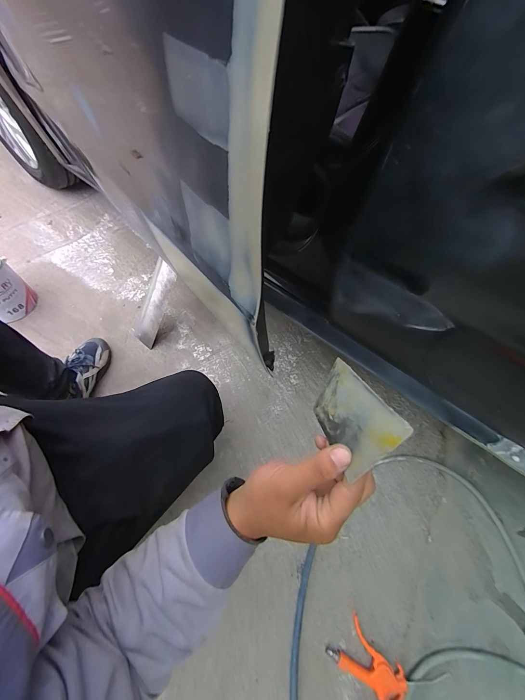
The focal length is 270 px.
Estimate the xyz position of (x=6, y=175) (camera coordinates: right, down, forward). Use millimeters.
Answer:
(-1210, -829, 1296)

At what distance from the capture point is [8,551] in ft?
0.619

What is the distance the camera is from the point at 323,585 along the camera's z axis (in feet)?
2.055

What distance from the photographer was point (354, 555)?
0.652 metres

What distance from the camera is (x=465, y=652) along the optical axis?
0.591m

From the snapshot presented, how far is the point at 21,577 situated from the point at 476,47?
1.656ft

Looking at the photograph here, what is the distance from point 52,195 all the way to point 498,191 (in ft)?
5.302

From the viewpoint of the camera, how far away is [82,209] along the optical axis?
3.941 ft

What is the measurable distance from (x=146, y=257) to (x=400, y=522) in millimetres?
1185

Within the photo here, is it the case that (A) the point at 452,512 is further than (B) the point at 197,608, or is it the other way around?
(A) the point at 452,512

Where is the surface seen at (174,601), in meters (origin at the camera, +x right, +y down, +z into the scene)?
(-0.081, 0.232, 0.252)

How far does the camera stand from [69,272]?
101.6 centimetres

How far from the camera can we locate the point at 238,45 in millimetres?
146

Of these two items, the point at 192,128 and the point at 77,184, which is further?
the point at 77,184

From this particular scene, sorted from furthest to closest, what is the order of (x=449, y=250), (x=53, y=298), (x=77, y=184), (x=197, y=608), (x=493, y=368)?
(x=77, y=184) > (x=53, y=298) > (x=493, y=368) > (x=449, y=250) > (x=197, y=608)

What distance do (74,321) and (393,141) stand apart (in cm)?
99.1

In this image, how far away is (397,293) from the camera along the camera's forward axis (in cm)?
39.5

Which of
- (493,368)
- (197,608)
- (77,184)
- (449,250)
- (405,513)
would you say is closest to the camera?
(197,608)

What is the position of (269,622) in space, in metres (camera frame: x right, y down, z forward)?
(0.015, 0.574, 0.575)

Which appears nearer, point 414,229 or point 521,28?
point 521,28

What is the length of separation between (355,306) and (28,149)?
1.502 meters

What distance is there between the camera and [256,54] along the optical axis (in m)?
0.140

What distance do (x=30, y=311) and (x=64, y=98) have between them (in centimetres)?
100.6
